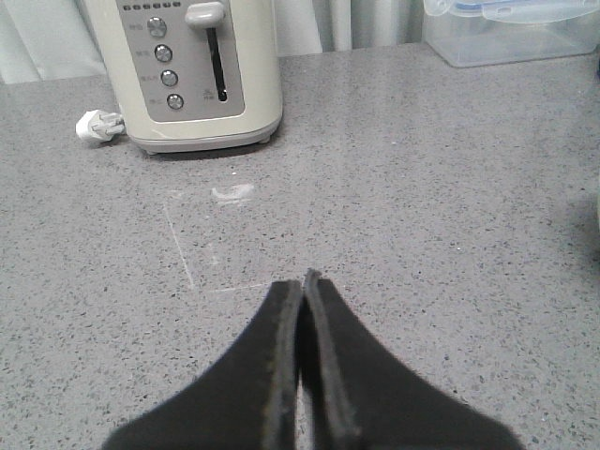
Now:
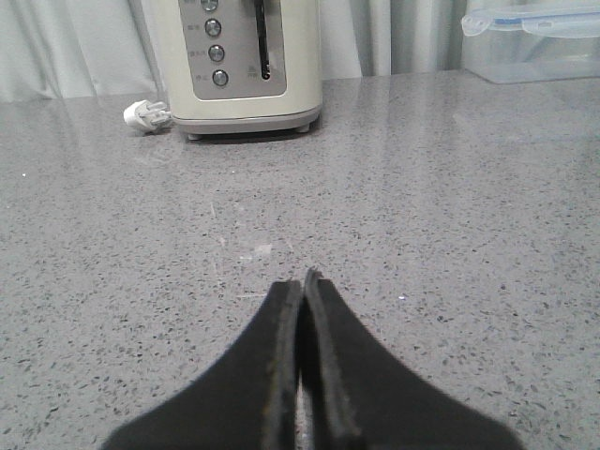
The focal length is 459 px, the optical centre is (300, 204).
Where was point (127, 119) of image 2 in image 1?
[80, 134]
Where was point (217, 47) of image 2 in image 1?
[169, 72]
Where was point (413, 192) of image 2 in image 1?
[371, 232]
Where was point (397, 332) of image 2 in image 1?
hidden
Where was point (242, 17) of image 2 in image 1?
[193, 42]
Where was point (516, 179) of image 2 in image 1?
[465, 212]
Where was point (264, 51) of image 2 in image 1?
[220, 74]
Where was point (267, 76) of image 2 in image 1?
[224, 98]
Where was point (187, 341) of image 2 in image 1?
hidden
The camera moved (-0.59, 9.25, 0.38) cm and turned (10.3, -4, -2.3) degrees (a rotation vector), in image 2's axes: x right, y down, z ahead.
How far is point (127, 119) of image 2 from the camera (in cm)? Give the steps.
Match in image 1: (80, 134)
Lens distortion: small
Corrected for the turn = (80, 134) rotated by (-10.3, 4, 2.3) degrees = (122, 210)
Parallax in y = 210 - 119 = 91 px
Pixels from centre = 210 - 204 = 6 px
Depth = (focal length * move down - pixels from centre * move ahead) / parallax = (459 * 9.25 - 6 * 0.38) / 91 = (4245.75 - 2.28) / 91 = 4243.47 / 91 = 46.6 cm
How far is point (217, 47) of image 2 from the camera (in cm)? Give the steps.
Match in image 1: (169, 72)
Lens distortion: small
Corrected for the turn = (169, 72) rotated by (-10.3, 4, 2.3) degrees = (210, 155)
Parallax in y = 155 - 47 = 108 px
Pixels from centre = 155 - 204 = -49 px
Depth = (focal length * move down - pixels from centre * move ahead) / parallax = (459 * 9.25 - (-49) * 0.38) / 108 = (4245.75 - (-18.62)) / 108 = 4264.37 / 108 = 39.5 cm
